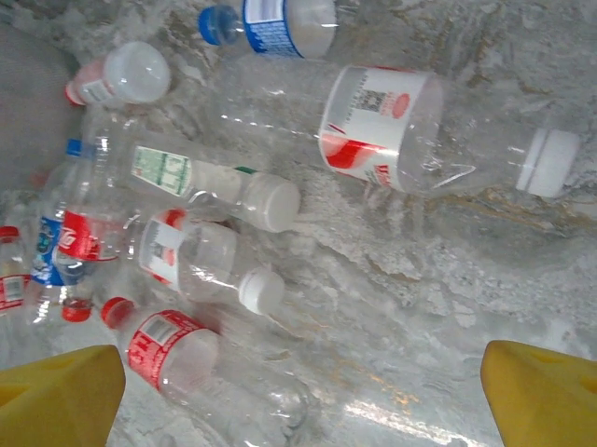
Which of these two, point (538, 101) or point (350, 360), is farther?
point (350, 360)

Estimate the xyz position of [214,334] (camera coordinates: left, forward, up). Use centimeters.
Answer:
(7.5, 32.0, -9.8)

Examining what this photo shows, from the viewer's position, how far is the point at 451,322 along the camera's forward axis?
222 millimetres

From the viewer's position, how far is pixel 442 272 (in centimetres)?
22.7

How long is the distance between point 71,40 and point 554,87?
0.608 m

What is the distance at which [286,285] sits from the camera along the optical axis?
29.2cm

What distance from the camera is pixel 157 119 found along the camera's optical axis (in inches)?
15.76

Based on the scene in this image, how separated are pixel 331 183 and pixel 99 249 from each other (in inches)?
10.57

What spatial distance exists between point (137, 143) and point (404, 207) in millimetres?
231

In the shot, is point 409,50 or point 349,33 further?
point 349,33

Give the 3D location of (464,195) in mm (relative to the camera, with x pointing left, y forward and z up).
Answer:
(-100, 222, 18)

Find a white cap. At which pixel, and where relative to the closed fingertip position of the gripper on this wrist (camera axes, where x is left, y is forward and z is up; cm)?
[549, 162], offset (-11.5, 7.4, 6.4)

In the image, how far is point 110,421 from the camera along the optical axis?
89mm

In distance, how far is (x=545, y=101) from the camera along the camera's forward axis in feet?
0.657

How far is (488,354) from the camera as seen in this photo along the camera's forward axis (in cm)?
9.2

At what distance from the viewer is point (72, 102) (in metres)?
0.478

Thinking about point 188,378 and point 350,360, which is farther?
point 188,378

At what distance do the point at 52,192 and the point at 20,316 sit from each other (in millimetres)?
300
